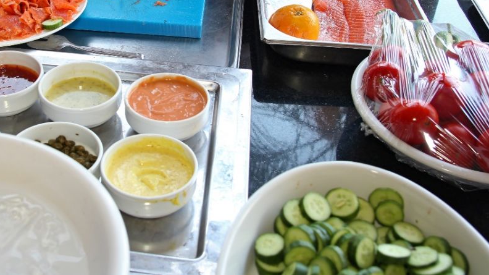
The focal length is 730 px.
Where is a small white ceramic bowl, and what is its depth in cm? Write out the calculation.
Location: (149, 201)
Endpoints: (100, 168), (192, 194)
Apparent size = √((192 − 100)² + (194 − 168)²) = 96 px
Actual size ≈ 12.7 cm
Depth = focal length × actual size / apparent size = 730 × 12.7 / 96 = 96.6 cm
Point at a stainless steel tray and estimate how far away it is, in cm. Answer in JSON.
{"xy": [183, 47], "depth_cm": 135.8}
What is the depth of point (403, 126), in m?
1.05
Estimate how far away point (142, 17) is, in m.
1.39
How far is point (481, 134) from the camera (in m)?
1.02
